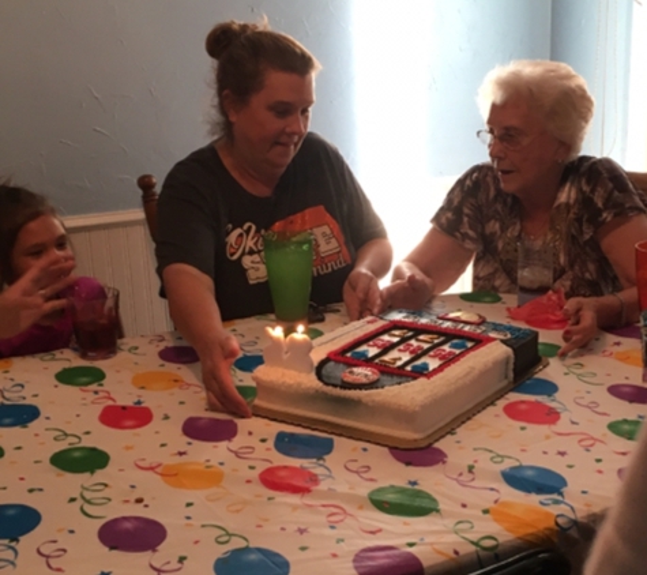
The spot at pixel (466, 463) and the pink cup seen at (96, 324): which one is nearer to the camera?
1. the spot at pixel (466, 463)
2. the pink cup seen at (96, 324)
1.
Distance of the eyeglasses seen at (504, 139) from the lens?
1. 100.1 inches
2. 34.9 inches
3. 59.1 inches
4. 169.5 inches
1.
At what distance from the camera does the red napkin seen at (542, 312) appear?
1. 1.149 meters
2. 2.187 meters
2.
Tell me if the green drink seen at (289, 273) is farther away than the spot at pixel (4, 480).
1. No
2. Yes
2.
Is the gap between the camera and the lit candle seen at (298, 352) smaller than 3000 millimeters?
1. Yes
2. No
1.
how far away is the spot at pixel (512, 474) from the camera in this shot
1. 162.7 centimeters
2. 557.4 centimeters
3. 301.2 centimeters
1.
